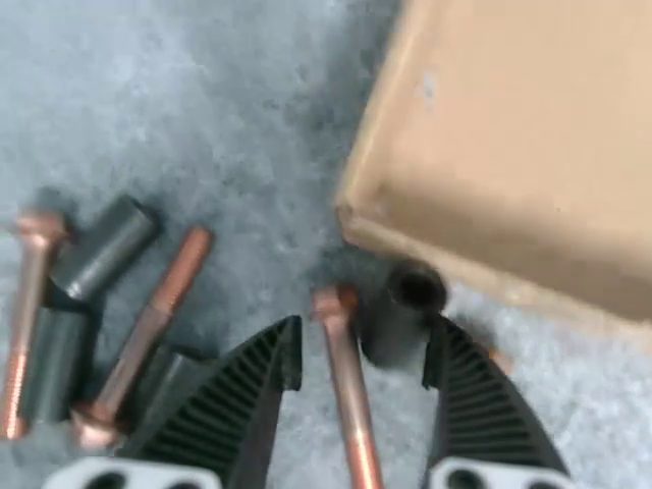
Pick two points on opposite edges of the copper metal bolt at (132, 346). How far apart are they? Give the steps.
Actual size: about 7.2 cm
Edge pixels: (84, 447), (188, 232)
Size in pixels = sqrt((188 - 84)^2 + (447 - 232)^2) = 239 px
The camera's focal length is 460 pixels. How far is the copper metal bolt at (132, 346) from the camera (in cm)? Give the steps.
Depth = focal length * actual size / size in pixels = 460 * 7.2 / 239 = 13.9 cm
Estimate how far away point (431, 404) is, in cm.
14.8
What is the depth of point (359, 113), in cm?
16.4
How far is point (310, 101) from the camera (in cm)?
16.6
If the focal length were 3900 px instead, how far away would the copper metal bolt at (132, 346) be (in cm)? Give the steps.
Depth = focal length * actual size / size in pixels = 3900 * 7.2 / 239 = 117.5 cm
